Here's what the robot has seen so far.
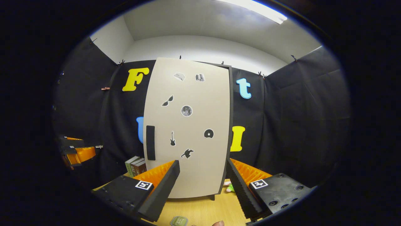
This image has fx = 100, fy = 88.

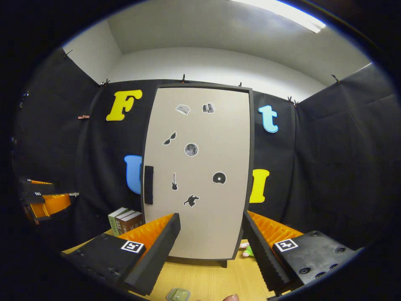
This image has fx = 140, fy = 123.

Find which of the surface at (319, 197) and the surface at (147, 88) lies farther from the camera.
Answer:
The surface at (147, 88).
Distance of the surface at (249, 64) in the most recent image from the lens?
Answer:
119 cm.
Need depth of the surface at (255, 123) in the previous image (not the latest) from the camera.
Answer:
103 cm.
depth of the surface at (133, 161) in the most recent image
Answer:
82 cm.
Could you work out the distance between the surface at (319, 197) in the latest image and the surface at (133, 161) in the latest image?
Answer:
117 cm.
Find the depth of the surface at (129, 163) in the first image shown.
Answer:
41 cm.
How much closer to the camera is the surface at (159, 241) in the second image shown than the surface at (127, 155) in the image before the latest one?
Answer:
46 cm.
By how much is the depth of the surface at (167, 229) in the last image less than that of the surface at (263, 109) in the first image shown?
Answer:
95 cm.
